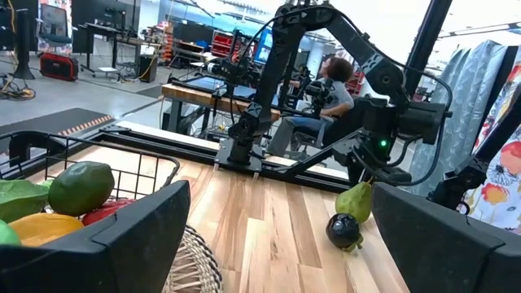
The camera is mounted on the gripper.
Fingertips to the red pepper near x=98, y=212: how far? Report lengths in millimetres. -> Around 330 millimetres.
